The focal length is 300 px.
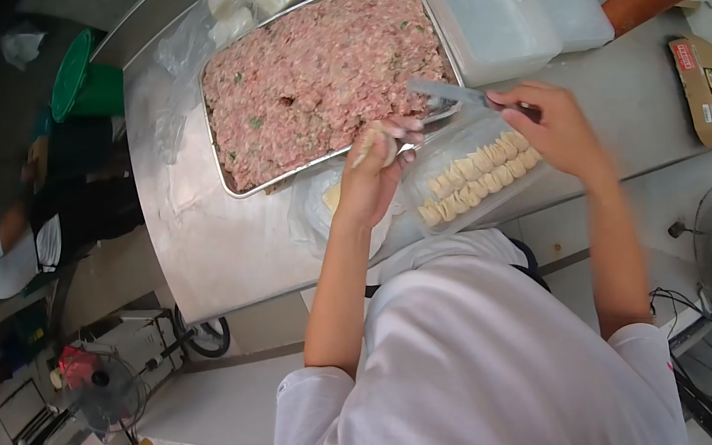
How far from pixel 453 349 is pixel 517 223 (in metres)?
1.26

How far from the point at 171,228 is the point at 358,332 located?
0.57 metres

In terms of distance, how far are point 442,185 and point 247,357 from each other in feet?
5.34

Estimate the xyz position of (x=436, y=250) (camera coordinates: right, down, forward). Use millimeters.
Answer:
(133, 45, 480)

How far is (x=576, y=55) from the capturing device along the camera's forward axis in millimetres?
439

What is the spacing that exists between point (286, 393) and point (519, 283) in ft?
1.11

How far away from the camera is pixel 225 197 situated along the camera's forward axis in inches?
24.92

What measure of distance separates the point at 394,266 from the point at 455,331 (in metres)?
0.23

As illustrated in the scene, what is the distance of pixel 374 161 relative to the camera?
0.33m

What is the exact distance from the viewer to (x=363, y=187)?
1.110 feet

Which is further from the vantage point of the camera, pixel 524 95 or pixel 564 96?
pixel 524 95

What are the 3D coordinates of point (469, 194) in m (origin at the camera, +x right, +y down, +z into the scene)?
(0.205, -0.053, 0.517)

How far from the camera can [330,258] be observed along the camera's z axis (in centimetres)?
37.9

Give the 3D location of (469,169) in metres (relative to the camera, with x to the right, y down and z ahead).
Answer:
(0.204, -0.100, 0.516)

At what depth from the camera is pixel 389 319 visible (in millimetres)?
385

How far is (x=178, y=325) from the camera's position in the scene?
1728 millimetres

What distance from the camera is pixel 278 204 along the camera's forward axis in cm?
61.8

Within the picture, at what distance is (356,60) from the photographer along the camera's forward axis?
45.1 centimetres

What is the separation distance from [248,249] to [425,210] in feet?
1.29
